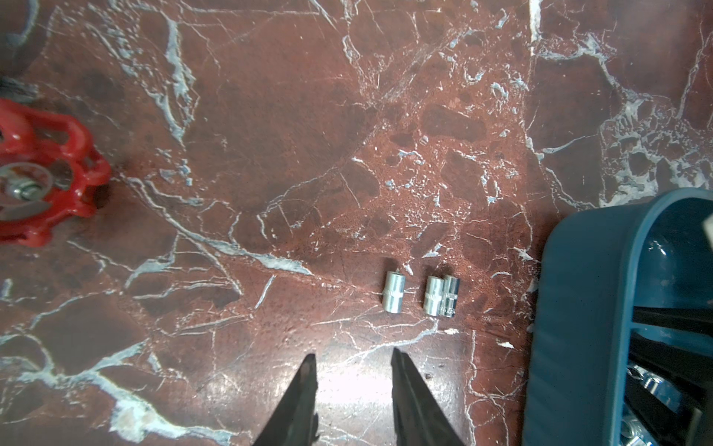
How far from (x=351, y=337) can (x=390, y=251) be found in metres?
0.06

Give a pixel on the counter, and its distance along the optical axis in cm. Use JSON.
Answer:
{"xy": [231, 155], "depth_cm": 15.3}

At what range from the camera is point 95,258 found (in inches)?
5.44

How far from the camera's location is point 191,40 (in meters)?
0.15

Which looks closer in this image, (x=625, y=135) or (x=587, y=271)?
(x=587, y=271)

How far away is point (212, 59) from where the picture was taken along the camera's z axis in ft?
0.49

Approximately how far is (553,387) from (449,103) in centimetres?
20.0

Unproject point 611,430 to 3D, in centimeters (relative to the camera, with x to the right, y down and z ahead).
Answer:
(13.6, 10.4, 13.3)

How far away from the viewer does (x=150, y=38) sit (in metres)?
0.14

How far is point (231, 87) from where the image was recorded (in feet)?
0.50

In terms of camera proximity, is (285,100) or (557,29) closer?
(285,100)

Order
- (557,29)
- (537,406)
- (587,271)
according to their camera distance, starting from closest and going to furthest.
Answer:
(587,271), (537,406), (557,29)

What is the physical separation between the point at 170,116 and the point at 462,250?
0.679 feet

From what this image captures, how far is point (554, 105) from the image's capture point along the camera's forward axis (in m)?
0.20

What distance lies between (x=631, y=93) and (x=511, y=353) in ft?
0.79

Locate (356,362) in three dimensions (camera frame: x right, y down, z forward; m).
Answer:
(0.000, 0.088, 0.169)

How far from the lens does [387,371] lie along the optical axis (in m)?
0.17

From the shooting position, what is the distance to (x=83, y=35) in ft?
0.45
